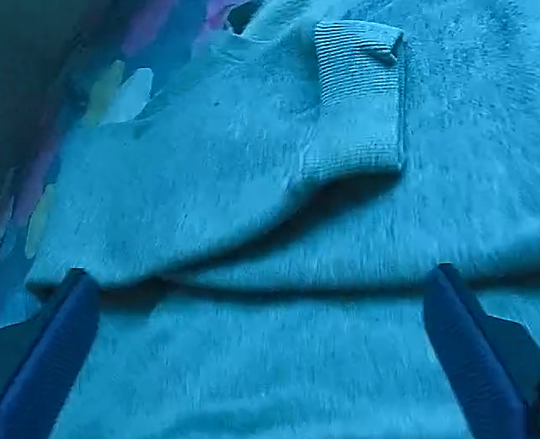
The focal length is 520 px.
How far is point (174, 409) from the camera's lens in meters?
0.267

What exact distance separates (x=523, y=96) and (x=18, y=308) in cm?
58.2

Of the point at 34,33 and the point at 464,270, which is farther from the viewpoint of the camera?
the point at 34,33

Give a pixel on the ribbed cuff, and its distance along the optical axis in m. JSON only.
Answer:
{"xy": [358, 100], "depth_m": 0.243}

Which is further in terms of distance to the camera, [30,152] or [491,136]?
[30,152]

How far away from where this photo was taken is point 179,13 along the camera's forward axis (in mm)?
545

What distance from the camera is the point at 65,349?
96 mm

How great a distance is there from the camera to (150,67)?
545 mm

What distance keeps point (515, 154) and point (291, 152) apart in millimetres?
123

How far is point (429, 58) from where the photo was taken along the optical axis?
0.235m

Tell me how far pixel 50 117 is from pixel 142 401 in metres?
0.674

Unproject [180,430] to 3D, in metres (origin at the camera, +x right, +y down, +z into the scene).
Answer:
(-0.046, 0.113, 0.256)

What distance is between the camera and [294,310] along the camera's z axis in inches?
9.49

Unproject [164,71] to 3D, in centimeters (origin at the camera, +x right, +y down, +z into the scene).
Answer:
(-10.8, -15.0, 50.8)

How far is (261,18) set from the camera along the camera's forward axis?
1.217 feet

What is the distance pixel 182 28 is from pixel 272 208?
1.116 feet

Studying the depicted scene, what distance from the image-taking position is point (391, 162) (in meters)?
0.217
